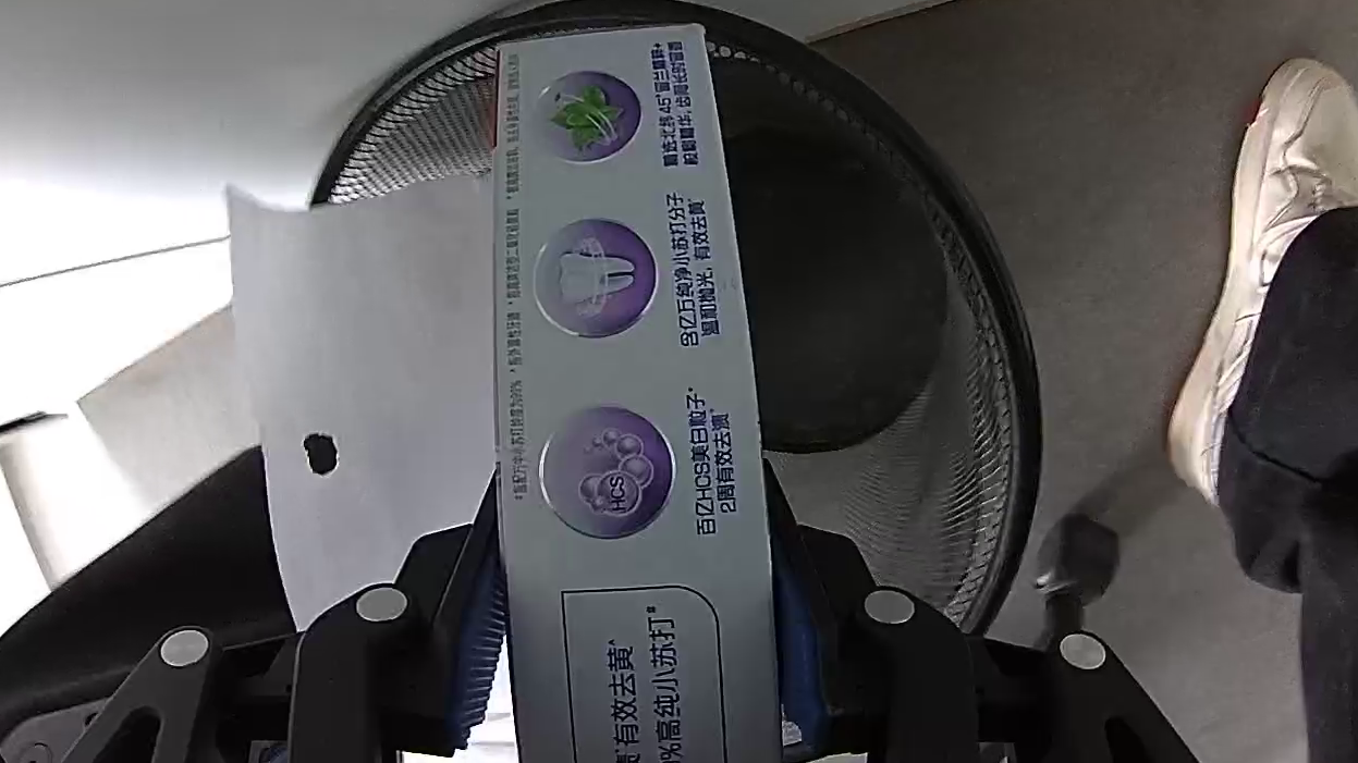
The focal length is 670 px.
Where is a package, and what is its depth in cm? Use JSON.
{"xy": [633, 528], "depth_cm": 8.6}
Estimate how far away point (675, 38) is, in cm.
10.6
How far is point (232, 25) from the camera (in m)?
0.163
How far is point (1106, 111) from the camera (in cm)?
29.5
